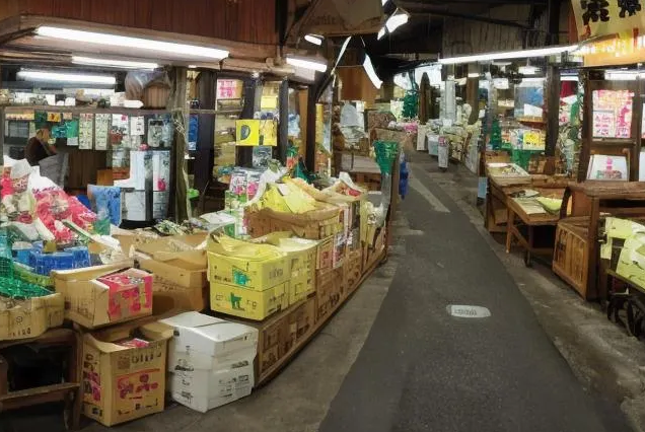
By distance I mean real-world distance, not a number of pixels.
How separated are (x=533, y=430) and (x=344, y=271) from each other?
4122 millimetres

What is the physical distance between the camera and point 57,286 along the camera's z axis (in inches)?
237

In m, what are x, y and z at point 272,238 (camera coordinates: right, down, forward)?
(-0.63, 0.28, 8.23)

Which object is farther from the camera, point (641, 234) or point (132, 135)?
point (132, 135)

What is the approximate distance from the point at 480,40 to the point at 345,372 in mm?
20410

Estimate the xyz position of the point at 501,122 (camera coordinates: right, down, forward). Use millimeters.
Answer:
(6026, -3179, 22414)

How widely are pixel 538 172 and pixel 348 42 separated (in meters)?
6.83

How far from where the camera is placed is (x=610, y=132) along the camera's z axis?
14.0 m

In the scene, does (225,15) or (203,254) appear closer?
(203,254)

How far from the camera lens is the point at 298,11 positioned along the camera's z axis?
10788 mm

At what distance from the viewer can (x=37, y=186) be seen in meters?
9.06

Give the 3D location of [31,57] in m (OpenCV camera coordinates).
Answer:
(-4.43, -2.41, 9.65)

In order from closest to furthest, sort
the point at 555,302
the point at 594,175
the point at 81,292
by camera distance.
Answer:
the point at 81,292 → the point at 555,302 → the point at 594,175

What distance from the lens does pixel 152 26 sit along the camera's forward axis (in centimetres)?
817

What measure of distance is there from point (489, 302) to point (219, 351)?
5971 millimetres

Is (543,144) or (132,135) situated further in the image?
(543,144)

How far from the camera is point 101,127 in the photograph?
13478mm

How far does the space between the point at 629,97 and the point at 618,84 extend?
40cm

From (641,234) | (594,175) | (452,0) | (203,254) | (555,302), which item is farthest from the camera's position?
(452,0)

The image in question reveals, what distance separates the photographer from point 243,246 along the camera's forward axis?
7.51 metres

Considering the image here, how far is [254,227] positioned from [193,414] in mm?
3365

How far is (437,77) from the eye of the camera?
3335 cm

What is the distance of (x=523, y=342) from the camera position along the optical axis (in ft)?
29.7
